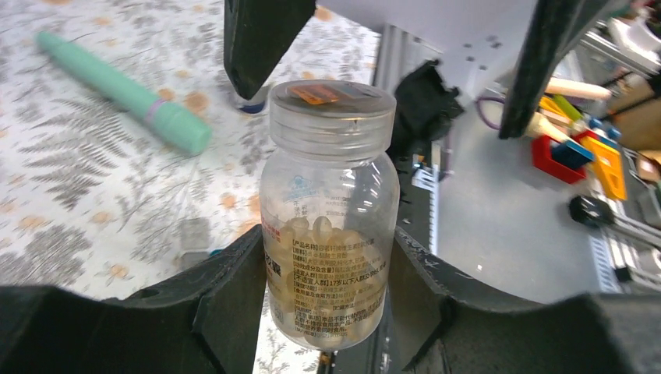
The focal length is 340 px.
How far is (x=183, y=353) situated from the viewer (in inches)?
2.48

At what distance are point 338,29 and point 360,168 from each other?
2.011 ft

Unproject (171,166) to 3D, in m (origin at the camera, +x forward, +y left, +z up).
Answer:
(0.405, 0.196, 0.029)

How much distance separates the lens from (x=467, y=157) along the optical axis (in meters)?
0.601

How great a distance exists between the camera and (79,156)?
0.374 meters

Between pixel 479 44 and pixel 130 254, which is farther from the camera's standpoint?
pixel 479 44

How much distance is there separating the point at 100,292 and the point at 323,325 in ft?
1.009

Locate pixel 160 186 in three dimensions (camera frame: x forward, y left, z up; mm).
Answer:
(391, 200, 5)

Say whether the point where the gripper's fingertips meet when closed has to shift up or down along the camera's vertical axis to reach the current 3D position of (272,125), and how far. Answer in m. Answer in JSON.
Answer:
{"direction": "up", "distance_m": 0.038}

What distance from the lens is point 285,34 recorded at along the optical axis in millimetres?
107

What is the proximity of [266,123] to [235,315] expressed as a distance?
0.416 metres

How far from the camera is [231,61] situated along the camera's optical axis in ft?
0.299

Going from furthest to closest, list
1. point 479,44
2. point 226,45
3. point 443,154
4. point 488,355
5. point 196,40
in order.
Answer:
point 443,154 → point 196,40 → point 479,44 → point 226,45 → point 488,355

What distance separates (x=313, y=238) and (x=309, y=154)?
1.04 inches

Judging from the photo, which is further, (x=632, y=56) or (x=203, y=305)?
(x=632, y=56)

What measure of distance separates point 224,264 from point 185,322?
0.110 feet

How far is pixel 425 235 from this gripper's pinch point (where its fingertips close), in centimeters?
36.8

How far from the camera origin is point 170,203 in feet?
1.265

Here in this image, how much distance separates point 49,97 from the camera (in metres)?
0.391

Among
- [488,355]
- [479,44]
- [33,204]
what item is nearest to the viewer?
[488,355]

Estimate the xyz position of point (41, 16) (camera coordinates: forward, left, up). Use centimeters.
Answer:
(43.3, 37.9, 22.7)

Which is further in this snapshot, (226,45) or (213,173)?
(213,173)

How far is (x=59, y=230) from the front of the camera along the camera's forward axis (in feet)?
1.100

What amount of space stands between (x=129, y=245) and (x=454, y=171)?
1.598 ft

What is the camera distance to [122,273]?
338 millimetres

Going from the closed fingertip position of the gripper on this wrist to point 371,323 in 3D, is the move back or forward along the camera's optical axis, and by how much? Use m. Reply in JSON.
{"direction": "back", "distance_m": 0.019}

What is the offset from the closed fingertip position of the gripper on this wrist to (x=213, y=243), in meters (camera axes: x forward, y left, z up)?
(0.234, 0.133, -0.042)
